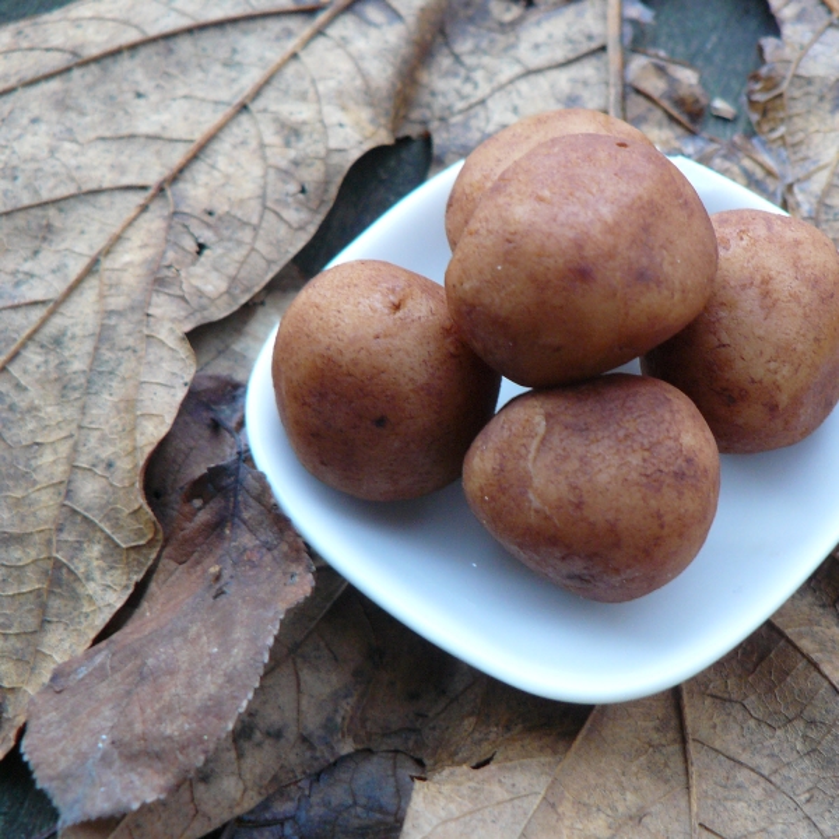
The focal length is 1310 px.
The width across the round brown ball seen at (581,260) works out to 2.6 centimetres.
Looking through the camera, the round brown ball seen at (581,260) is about 12.2 centimetres away.
